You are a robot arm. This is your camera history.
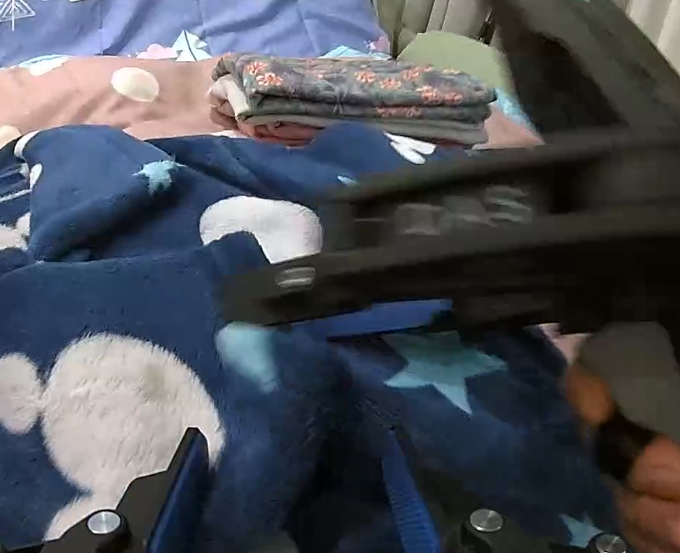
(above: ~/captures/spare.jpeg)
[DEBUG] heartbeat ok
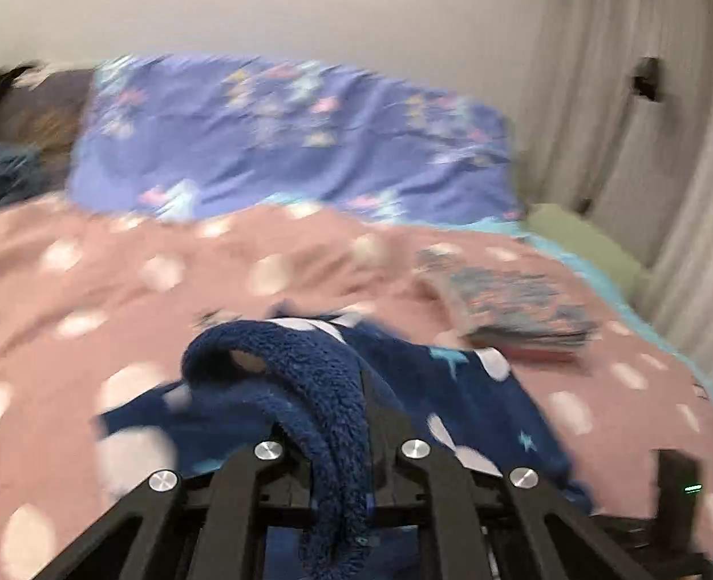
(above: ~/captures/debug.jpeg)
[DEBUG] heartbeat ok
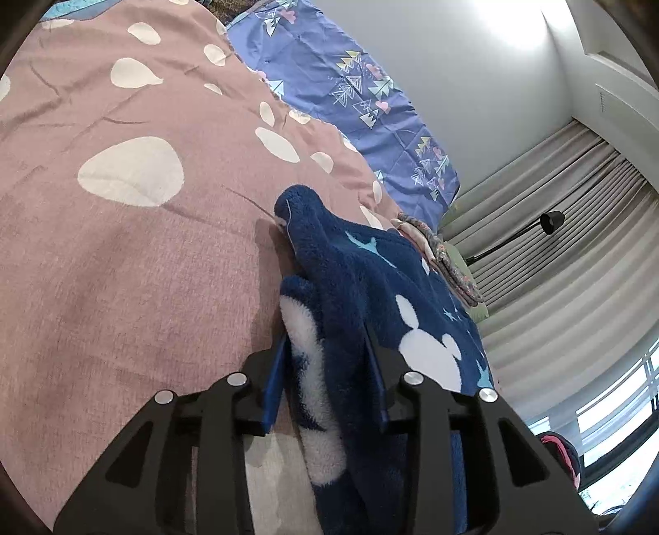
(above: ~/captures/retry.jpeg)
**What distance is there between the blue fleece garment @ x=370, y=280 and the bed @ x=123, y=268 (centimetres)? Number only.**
13

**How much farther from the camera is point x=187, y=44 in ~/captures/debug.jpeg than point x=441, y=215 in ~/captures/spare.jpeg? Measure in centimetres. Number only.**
75

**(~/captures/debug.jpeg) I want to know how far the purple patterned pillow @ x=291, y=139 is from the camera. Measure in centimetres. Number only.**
96

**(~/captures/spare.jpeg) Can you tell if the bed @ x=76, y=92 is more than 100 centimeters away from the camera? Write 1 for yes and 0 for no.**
0

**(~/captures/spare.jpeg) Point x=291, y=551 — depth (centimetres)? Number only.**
11

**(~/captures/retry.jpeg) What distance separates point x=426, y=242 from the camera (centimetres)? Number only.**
57

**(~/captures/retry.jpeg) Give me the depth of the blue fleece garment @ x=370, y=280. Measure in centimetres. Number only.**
14

